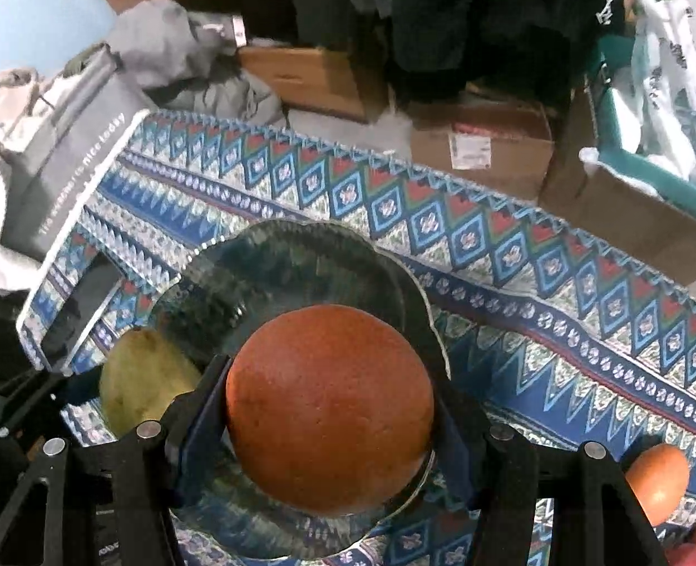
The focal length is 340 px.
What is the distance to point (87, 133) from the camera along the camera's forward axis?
1.193ft

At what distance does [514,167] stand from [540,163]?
5.0 cm

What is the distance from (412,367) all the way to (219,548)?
250mm

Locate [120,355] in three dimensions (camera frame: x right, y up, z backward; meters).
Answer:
(-0.121, -0.040, -0.151)

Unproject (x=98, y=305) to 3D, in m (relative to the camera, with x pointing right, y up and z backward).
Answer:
(-0.285, -0.027, -0.319)

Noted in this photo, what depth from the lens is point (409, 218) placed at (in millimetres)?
263

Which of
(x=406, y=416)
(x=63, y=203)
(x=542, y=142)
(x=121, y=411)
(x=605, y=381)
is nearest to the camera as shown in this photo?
(x=406, y=416)

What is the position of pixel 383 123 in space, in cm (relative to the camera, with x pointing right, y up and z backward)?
(8.9, 38.2, -76.3)

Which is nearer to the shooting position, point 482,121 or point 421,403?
point 421,403

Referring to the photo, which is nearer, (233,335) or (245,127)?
(233,335)

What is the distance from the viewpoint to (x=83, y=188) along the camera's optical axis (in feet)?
1.288

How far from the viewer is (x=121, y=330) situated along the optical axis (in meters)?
0.308

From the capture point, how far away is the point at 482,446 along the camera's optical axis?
0.069 m

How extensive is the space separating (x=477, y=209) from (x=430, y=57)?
26.7cm

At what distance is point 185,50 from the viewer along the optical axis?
20.53 inches

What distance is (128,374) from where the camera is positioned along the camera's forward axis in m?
0.145

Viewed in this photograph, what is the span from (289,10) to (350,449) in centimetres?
87.5

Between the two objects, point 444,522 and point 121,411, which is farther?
point 444,522

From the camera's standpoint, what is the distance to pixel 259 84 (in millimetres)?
739

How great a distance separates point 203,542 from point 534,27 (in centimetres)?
67.7

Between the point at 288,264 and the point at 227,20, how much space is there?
2.506 ft

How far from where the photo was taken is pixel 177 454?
0.063 meters

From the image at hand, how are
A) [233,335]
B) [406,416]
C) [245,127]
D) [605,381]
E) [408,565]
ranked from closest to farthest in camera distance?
[406,416] → [408,565] → [605,381] → [233,335] → [245,127]
